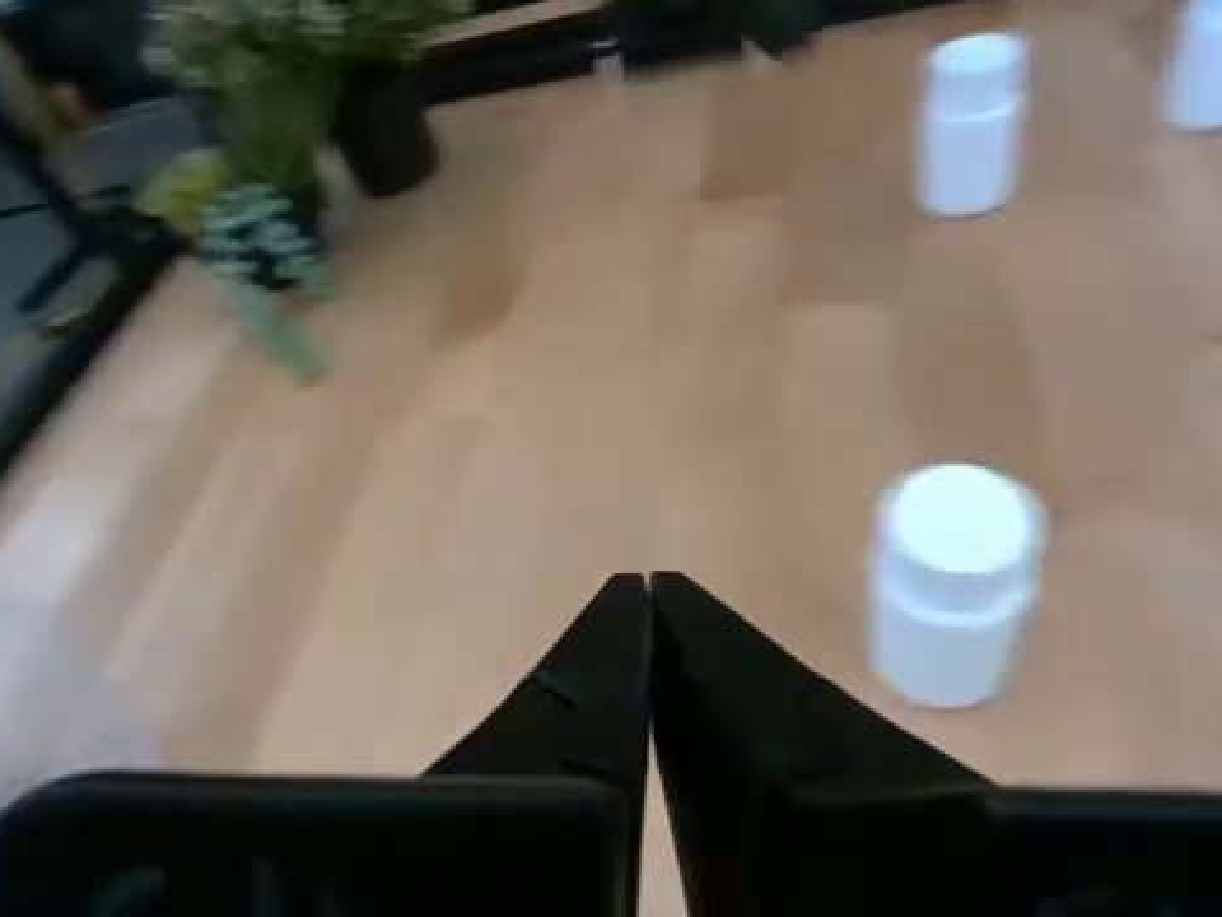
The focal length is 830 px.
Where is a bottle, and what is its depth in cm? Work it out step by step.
Location: (971, 143)
Opposite edges: (923, 121), (1022, 127)
Size in the image = sqrt((1022 - 923)^2 + (127 - 121)^2) = 99 px
Real size: about 4.4 cm
Depth = focal length * real size / size in the image = 830 * 4.4 / 99 = 36.9 cm
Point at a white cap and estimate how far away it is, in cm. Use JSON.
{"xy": [981, 62], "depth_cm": 35.6}
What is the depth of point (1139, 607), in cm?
25.3
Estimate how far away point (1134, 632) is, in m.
0.248
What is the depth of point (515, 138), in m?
0.588
